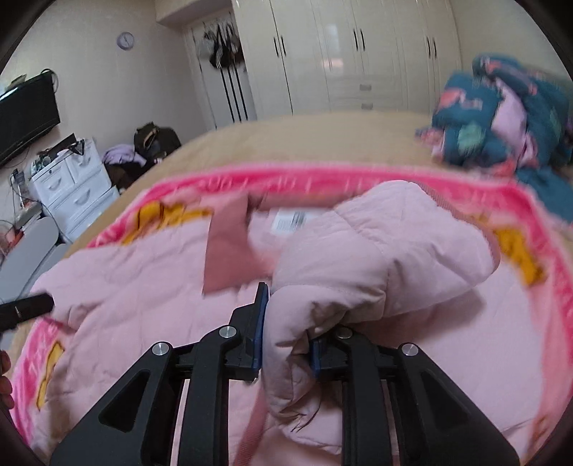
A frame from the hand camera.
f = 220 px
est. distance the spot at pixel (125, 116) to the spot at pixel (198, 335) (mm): 2334
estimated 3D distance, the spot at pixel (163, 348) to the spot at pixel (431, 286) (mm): 109
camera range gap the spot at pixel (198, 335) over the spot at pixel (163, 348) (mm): 134
